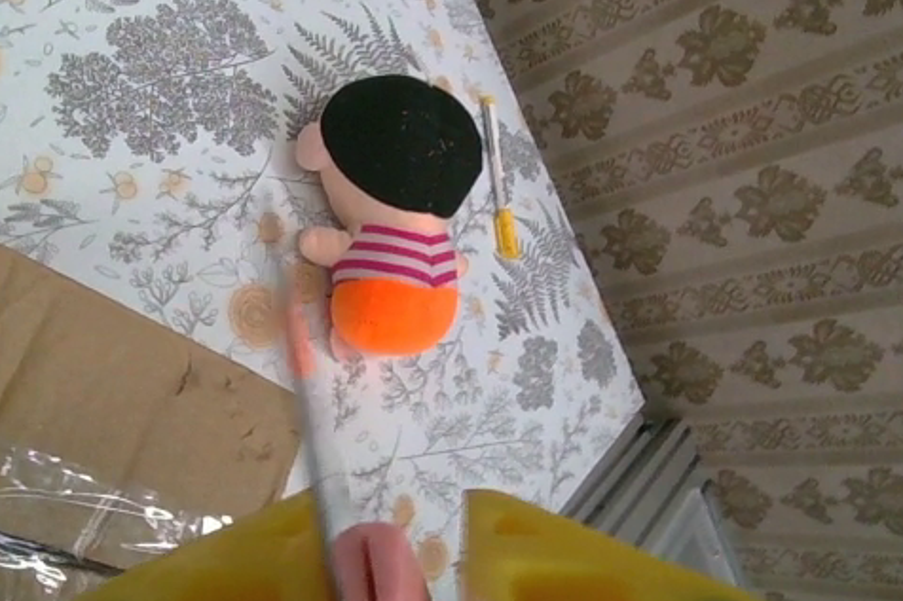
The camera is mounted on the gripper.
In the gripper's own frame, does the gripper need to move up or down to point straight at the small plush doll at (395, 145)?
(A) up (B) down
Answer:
(B)
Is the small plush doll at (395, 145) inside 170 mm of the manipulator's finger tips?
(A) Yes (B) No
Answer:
(B)
